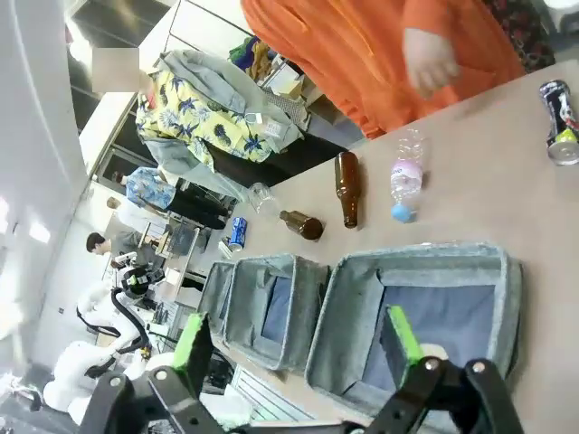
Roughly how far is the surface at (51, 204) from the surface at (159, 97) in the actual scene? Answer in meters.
3.80 m.
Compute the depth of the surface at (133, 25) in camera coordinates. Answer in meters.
3.38 m.
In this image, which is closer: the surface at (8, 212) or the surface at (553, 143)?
The surface at (553, 143).
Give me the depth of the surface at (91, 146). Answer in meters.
4.69 m.
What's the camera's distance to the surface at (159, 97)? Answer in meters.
1.14 m.
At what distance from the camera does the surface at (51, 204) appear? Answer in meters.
3.69 m.
